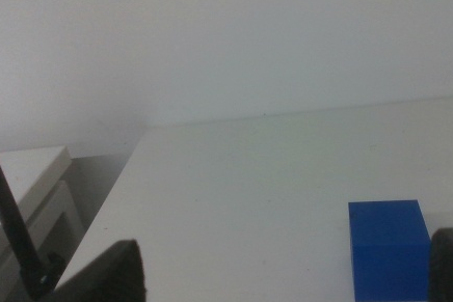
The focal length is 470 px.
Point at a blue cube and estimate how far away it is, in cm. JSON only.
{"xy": [390, 249], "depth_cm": 30.5}
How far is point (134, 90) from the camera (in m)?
0.64
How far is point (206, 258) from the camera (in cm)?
40.0
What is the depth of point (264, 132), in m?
0.61
